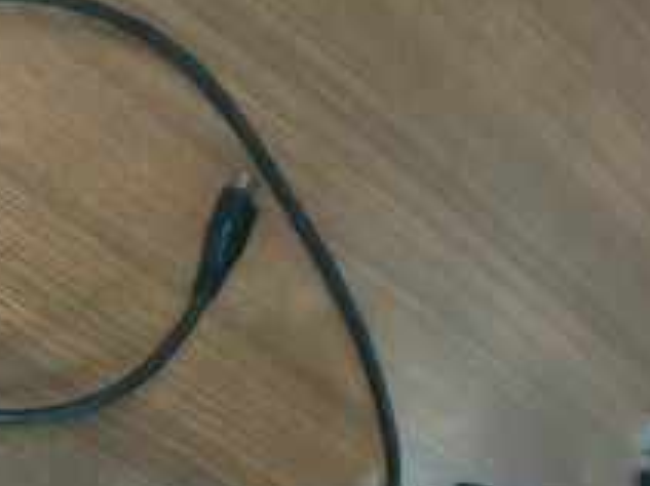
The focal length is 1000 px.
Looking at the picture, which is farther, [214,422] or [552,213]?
[552,213]

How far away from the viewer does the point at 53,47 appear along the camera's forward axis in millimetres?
352

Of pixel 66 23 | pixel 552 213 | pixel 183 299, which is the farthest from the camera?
pixel 552 213

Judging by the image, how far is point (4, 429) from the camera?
35.6 cm

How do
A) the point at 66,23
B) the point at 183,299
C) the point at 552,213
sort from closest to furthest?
the point at 66,23
the point at 183,299
the point at 552,213

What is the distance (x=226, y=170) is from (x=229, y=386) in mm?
88

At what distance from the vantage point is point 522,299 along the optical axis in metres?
0.494

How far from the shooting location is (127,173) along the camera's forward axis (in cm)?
37.4

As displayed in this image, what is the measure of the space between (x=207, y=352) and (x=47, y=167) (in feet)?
0.331

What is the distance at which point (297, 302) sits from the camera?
0.424 metres

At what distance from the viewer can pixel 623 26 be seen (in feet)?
1.678

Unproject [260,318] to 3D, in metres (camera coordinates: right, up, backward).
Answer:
(-0.028, -0.031, -0.415)

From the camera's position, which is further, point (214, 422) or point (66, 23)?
point (214, 422)

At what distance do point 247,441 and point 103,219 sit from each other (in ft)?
0.375

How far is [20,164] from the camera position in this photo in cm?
34.9

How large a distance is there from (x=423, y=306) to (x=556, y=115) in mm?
111

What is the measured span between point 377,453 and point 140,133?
182mm

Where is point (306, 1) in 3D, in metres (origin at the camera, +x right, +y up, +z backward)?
(-0.009, 0.098, -0.411)

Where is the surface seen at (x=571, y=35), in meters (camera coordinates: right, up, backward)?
(0.109, 0.096, -0.493)

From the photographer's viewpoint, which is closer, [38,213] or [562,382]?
[38,213]

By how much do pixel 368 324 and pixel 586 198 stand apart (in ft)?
0.439

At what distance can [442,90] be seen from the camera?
1.491 ft

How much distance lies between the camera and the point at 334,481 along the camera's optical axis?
0.445m
